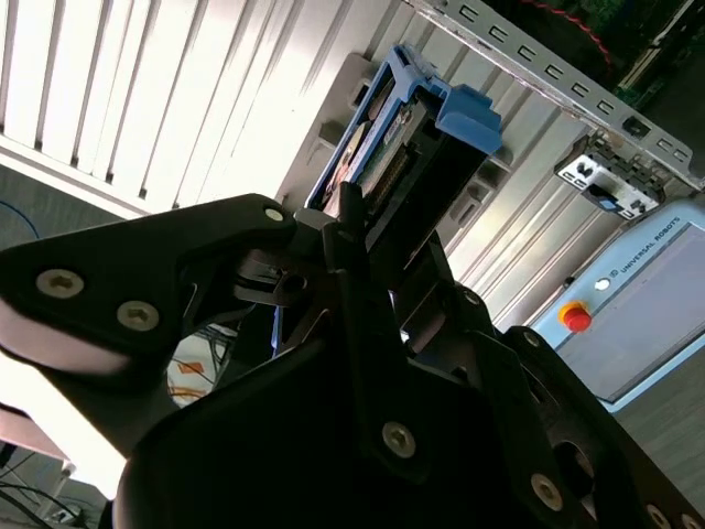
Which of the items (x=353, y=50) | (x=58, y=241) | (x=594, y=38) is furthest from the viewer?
(x=353, y=50)

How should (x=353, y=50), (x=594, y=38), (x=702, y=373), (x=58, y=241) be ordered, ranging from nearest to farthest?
(x=58, y=241) → (x=594, y=38) → (x=353, y=50) → (x=702, y=373)

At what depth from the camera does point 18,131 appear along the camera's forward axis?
473 millimetres

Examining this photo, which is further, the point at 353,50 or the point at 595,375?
the point at 595,375

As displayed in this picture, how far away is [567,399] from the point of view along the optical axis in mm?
105

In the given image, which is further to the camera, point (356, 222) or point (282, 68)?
point (282, 68)

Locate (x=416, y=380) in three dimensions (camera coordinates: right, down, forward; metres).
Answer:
(0.013, 0.024, 0.087)

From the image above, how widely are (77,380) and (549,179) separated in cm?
50.8

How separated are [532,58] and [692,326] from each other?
19.31 inches

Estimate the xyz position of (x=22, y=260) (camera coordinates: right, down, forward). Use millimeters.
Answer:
(-54, 0, 70)

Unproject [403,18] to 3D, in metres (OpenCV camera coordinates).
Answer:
(0.049, -0.229, 0.407)

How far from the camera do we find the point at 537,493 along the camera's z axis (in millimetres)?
69

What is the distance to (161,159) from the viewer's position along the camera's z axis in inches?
19.21

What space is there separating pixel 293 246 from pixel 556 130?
439mm

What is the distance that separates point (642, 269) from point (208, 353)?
4.579 ft

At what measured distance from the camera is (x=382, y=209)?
0.450 ft

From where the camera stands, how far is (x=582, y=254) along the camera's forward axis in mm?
536

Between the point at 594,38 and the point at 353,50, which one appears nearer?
the point at 594,38

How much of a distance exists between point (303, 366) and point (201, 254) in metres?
0.03

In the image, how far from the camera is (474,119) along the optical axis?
0.12 meters

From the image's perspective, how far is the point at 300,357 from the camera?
82mm

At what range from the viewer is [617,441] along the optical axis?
95 mm

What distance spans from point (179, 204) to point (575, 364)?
555 millimetres
